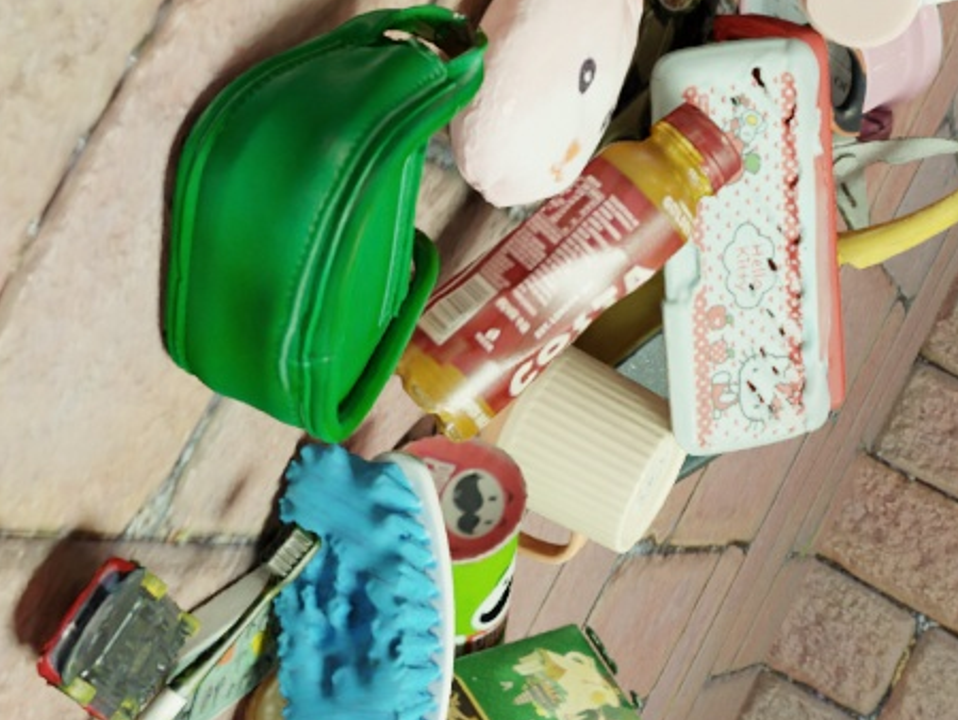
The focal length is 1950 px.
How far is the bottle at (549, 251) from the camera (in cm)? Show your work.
Endpoints: (413, 402), (718, 126)
Physical span ≈ 17.8 cm
Apparent span = √((718 - 413)² + (402 - 126)²) = 411 px
Distance from the camera = focal length · physical span / apparent span = 1950 · 17.8 / 411 = 84.5 cm
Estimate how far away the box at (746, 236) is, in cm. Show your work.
Endpoints: (738, 39), (760, 447)
Physical span ≈ 19.6 cm
Apparent span = √((760 - 738)² + (447 - 39)²) = 409 px
Distance from the camera = focal length · physical span / apparent span = 1950 · 19.6 / 409 = 93.4 cm
